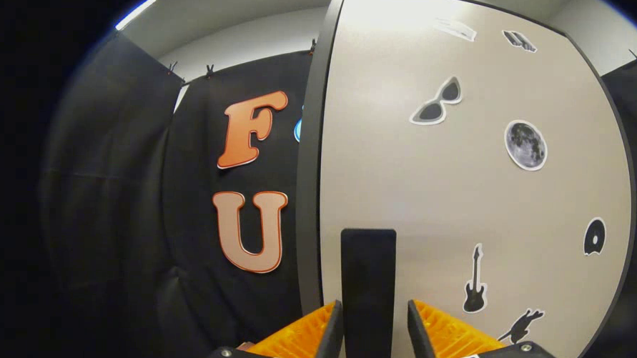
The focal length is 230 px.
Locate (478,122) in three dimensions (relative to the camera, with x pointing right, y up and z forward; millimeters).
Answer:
(112, 52, 137)

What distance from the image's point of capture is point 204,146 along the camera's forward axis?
860 mm

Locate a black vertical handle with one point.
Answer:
[368,304]

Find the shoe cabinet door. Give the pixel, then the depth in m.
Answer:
(470, 211), 0.130 m

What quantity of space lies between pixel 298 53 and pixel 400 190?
0.987m

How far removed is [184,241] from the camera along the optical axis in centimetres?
77.3

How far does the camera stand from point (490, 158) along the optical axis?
0.132 metres

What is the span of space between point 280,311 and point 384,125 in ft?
2.480

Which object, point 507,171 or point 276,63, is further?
point 276,63

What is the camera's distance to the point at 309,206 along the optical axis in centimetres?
15.7

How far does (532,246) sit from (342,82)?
0.679ft

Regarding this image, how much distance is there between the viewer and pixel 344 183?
153 millimetres

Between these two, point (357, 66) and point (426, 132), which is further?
point (357, 66)

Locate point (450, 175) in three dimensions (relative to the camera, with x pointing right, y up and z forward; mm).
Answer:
(87, 5, 138)

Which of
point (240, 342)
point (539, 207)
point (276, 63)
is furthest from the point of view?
point (276, 63)

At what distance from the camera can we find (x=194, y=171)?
84.1 centimetres

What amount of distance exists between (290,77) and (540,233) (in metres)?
0.934

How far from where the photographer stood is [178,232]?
0.774 m

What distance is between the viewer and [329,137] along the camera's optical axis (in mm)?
162
